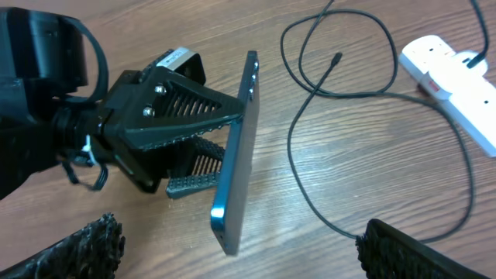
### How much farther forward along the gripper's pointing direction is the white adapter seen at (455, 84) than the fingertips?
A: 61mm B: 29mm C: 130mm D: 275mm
D

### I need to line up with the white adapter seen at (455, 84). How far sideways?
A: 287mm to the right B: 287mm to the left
A

